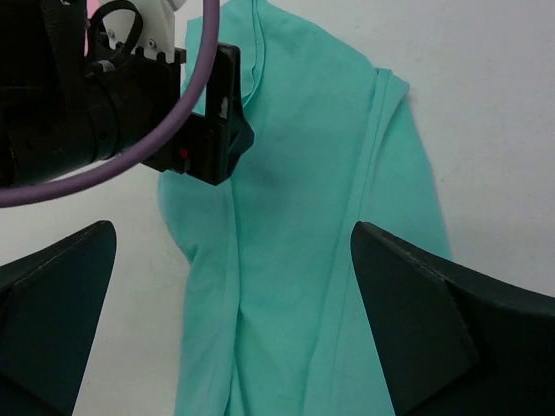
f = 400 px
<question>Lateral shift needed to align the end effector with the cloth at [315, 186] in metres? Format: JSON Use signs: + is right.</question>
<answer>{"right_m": 0.086}</answer>
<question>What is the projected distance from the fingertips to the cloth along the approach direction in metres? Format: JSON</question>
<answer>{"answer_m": 0.165}</answer>
